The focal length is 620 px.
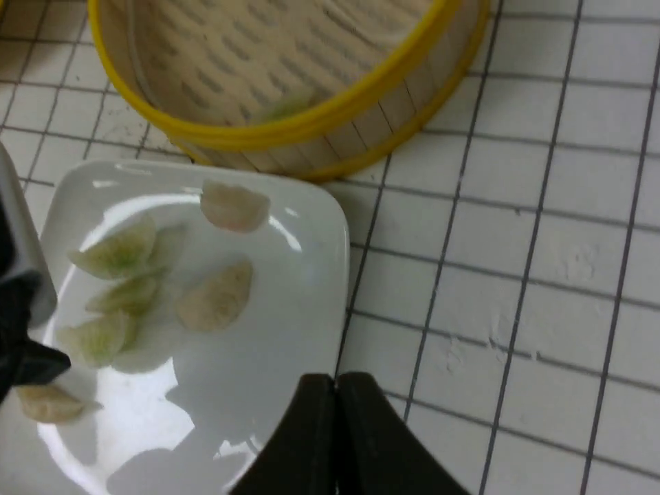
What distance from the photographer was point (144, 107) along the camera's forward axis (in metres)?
0.38

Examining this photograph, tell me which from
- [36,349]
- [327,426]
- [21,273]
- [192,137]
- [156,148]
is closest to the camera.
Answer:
[327,426]

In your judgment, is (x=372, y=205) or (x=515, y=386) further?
(x=372, y=205)

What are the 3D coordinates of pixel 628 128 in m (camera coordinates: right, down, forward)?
(0.168, -0.067, 0.360)

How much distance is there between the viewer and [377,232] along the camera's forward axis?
0.39m

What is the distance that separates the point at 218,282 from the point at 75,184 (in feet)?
0.48

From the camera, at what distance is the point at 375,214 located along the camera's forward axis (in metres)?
0.39

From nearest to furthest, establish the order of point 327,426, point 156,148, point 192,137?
1. point 327,426
2. point 192,137
3. point 156,148

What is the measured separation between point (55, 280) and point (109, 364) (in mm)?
79

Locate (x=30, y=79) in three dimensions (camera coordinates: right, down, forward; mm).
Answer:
(-250, -141, 520)

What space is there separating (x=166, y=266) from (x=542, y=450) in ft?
0.85

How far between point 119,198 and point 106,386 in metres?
0.13

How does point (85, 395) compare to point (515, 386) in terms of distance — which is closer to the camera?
point (515, 386)

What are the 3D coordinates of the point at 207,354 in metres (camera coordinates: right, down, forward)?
(-0.078, 0.069, 0.398)

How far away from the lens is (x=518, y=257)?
359 mm

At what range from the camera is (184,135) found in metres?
0.37

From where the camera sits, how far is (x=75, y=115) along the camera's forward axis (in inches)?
19.46

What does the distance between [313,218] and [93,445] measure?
0.21 meters

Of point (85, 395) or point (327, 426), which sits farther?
point (85, 395)

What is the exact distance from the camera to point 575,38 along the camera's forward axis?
1.260ft

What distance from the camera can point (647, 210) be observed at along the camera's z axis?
1.132 ft

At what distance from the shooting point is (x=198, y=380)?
39.5cm

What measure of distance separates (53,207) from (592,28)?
375 millimetres
